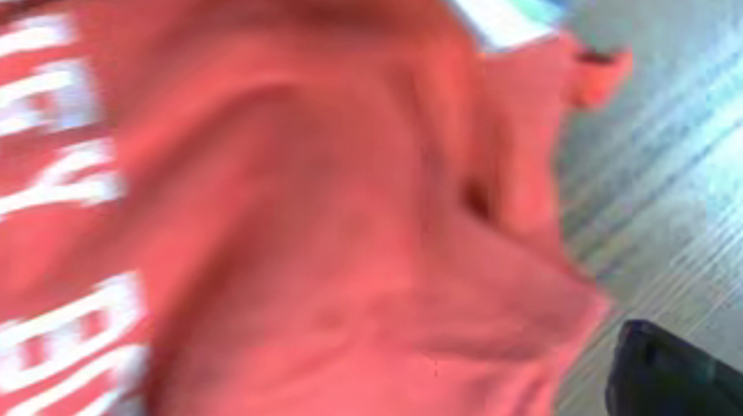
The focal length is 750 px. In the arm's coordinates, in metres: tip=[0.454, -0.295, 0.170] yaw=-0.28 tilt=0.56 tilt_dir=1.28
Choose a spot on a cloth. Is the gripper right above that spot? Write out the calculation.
Cloth: at (242, 297)
Going straight down, the gripper lands at: (259, 261)
Gap right in the image ≈ -0.005 m
Gap up in the image ≈ -0.010 m
Image right, in the arm's axes = (cos(yaw), sin(yaw)) = (cos(-0.28), sin(-0.28)) = (0.961, -0.276)
Image up, in the arm's axes = (-sin(yaw), cos(yaw)) = (0.276, 0.961)
Move = gap right · image right + gap up · image up = -0.005 · (0.961, -0.276) + (-0.010) · (0.276, 0.961) = (-0.008, -0.008) m
New position = tip + move = (0.454, -0.295) + (-0.008, -0.008) = (0.446, -0.303) m
Length of the move = √((-0.008)² + (-0.008)²) = 0.011 m
Lined up (within 0.02 m)? 0.011 < 0.02, so yes
